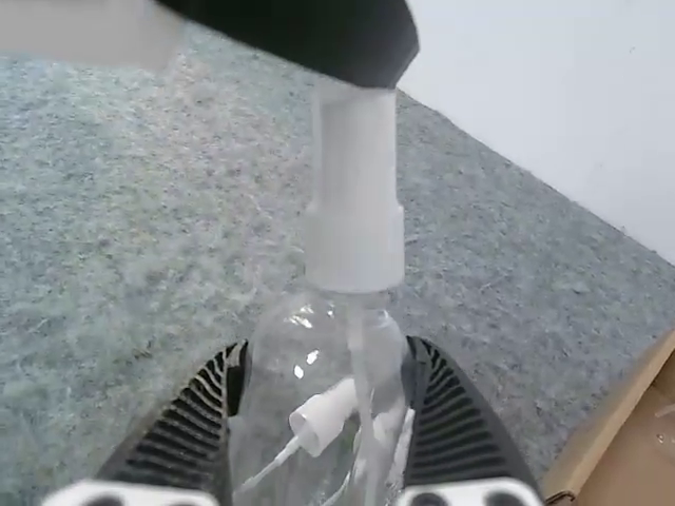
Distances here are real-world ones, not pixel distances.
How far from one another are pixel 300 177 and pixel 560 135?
0.22 m

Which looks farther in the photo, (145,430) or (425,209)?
(425,209)

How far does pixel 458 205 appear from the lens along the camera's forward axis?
34.7 cm

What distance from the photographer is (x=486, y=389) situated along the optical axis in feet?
0.81

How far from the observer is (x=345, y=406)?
126mm

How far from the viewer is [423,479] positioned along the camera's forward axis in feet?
0.27

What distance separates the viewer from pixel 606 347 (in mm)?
287

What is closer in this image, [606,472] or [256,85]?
[606,472]

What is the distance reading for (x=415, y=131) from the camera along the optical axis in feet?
1.32

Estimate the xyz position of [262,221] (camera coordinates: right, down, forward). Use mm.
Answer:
(-52, -20, 292)

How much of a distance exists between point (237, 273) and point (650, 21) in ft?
1.09

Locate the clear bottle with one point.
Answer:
[280,385]

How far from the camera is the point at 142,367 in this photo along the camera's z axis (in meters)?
0.22

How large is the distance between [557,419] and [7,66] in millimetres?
437

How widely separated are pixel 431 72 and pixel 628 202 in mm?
200

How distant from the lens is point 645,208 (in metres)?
0.37

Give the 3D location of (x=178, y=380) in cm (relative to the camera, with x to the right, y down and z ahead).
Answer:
(-7.7, 5.8, 21.7)

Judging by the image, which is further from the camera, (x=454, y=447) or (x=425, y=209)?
(x=425, y=209)
